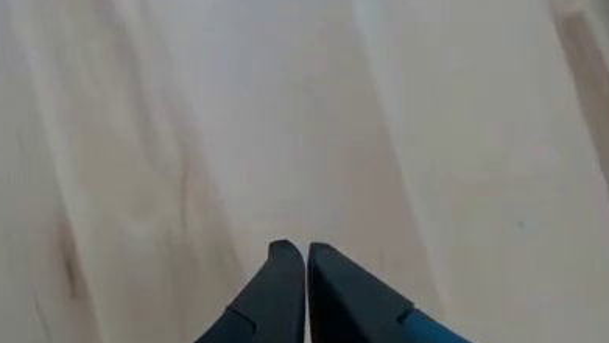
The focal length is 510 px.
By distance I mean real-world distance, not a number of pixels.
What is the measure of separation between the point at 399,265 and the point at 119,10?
101mm

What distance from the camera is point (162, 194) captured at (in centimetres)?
13.4

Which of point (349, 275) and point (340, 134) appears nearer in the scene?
point (349, 275)

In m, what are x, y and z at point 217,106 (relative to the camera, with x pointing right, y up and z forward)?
(-0.023, 0.017, 0.133)

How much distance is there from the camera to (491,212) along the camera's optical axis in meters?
0.125

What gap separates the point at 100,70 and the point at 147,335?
74 millimetres

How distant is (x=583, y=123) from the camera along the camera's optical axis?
0.406 feet

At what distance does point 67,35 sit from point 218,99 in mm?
48

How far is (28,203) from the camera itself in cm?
13.8

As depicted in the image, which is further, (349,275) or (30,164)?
(30,164)

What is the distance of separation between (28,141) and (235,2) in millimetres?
70

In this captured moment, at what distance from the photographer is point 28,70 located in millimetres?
138

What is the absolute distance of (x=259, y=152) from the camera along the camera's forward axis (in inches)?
5.17

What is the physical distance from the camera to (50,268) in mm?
136

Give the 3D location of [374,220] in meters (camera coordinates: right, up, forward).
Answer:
(0.017, -0.012, 0.128)

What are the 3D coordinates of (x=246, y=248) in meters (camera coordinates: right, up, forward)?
(-0.015, -0.020, 0.131)

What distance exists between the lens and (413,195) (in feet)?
0.417

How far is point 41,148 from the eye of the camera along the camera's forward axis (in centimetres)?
13.8

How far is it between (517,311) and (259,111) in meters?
0.079

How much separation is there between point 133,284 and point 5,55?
76mm
